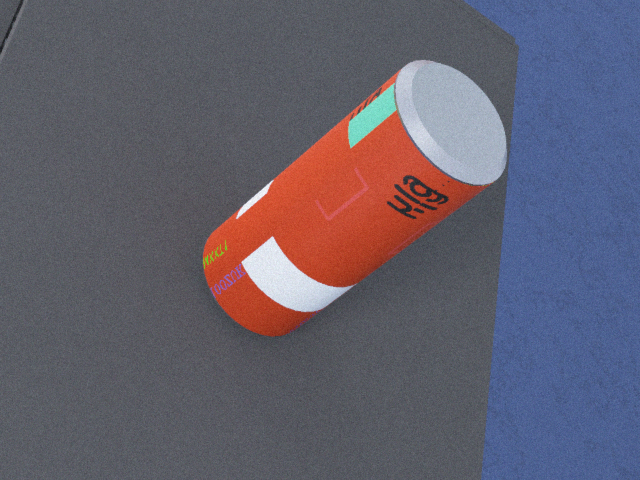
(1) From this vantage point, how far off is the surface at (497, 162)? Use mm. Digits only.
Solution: 547
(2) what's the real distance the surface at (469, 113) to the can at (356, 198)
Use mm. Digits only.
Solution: 51
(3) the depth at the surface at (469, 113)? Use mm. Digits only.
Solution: 552
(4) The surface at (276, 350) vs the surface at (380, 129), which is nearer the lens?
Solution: surface at (380, 129)
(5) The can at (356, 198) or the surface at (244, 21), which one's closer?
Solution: can at (356, 198)
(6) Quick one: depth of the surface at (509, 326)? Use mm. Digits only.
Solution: 3170
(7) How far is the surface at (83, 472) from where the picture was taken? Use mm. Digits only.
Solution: 537
